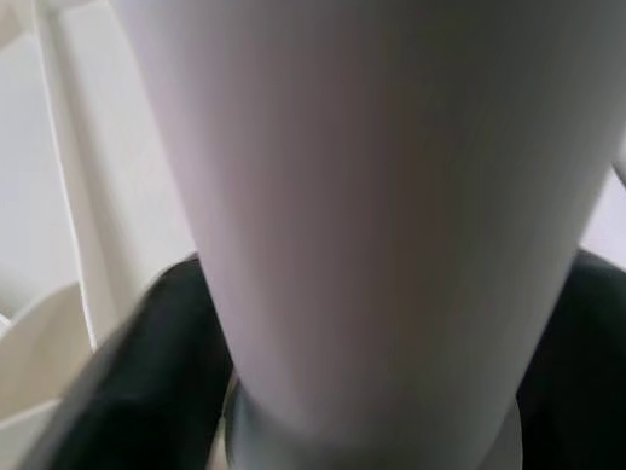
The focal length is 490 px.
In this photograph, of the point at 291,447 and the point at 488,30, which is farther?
the point at 291,447

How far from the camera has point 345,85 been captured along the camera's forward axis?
0.144ft

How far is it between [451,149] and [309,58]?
0.61 inches

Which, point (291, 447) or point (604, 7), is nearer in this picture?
point (604, 7)

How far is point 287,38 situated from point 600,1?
2.8 cm

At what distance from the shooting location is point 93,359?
6.3cm

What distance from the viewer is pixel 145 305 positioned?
2.62 inches

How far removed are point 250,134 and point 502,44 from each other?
2.5 cm

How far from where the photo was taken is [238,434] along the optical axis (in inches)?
2.72

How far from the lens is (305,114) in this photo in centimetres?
4.6

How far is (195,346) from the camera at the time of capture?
6.2 centimetres

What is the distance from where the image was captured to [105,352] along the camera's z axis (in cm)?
6.2

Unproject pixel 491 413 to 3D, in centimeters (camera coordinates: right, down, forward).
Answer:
(2.2, 2.2, 6.1)

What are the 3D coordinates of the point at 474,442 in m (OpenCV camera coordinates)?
(0.020, 0.026, 0.062)

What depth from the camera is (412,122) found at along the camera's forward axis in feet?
0.146

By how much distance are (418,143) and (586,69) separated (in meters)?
0.017

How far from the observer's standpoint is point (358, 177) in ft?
0.155

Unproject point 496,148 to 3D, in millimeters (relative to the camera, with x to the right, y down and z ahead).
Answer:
(18, -8, 46)
